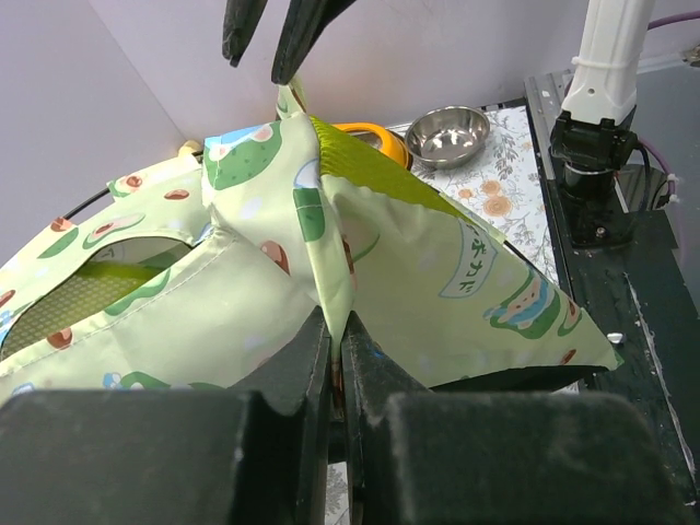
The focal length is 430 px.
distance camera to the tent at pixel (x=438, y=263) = 7 inches
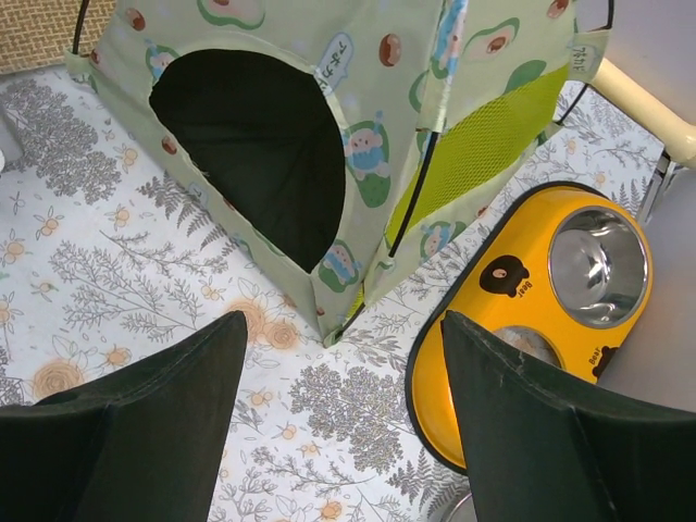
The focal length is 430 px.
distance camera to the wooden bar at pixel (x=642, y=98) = 22 inches
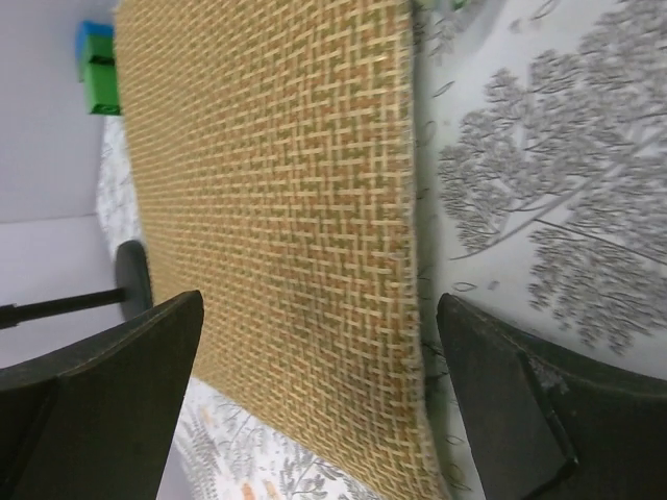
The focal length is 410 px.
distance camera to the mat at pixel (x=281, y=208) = 7 inches
